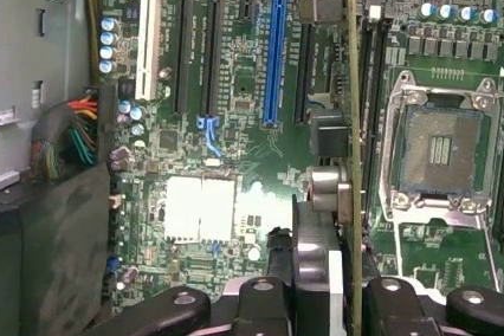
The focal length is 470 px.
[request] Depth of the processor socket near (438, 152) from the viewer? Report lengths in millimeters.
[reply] 314 mm
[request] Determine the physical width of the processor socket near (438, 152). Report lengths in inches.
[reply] 3.1 in
